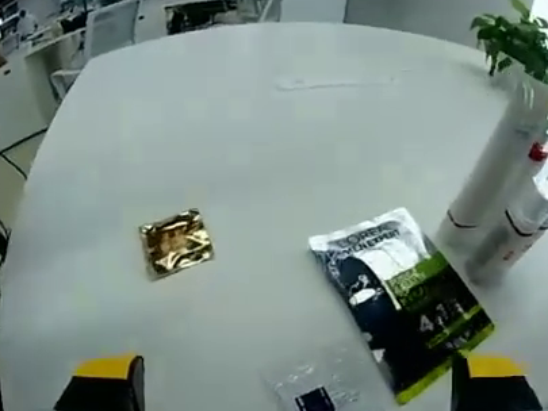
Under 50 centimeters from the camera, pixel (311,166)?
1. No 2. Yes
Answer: 2.
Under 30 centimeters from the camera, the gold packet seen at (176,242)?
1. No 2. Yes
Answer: 2.
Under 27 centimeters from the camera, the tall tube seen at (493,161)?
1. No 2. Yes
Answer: 2.
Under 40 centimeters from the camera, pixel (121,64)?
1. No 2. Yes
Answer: 1.
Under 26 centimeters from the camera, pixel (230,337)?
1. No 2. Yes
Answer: 2.
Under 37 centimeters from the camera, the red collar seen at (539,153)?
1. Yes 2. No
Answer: 1.
